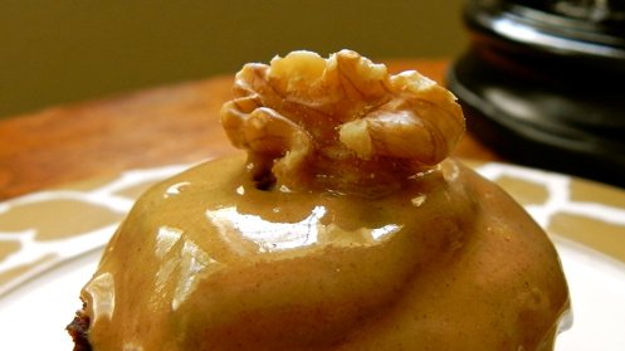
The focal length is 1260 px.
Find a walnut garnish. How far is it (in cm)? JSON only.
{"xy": [340, 121], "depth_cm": 17.0}
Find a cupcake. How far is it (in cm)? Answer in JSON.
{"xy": [325, 311], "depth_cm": 15.4}
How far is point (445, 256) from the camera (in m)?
0.163
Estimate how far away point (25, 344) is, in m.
0.199
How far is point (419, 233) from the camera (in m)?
0.162
